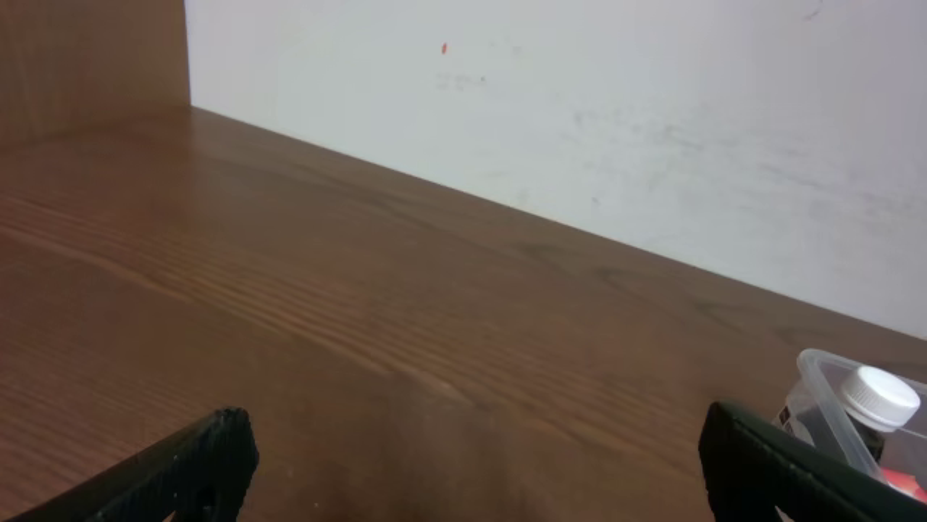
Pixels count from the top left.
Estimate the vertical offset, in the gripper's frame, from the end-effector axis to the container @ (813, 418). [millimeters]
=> down 125 millimeters
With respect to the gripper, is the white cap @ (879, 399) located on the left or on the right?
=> right
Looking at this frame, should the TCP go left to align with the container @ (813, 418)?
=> no
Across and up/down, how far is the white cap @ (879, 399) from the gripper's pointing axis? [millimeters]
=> right 218 millimeters, then down 100 millimeters
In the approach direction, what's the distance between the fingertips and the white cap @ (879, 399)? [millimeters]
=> about 118 millimeters
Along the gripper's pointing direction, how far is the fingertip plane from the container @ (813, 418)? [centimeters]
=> about 13.0 centimeters
